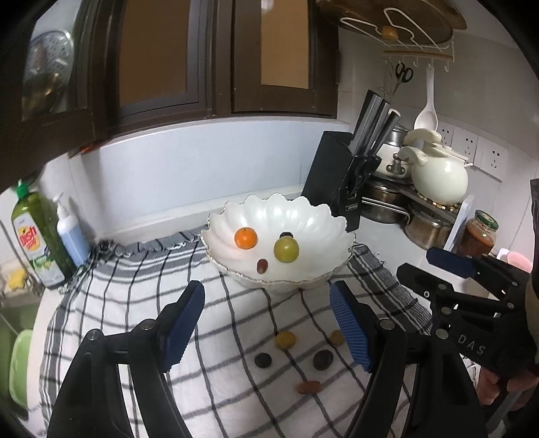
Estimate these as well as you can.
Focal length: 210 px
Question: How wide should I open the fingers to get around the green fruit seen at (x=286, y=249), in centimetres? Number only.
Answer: 4.6

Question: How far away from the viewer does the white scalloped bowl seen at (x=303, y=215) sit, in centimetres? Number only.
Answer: 47.1

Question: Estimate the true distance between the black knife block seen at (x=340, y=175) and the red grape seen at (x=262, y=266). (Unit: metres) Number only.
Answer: 0.241

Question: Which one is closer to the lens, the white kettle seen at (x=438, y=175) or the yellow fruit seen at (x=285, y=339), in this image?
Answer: yellow fruit

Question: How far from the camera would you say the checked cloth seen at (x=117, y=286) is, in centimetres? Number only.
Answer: 31.7

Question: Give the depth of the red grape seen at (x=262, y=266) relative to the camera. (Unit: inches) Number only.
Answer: 14.1

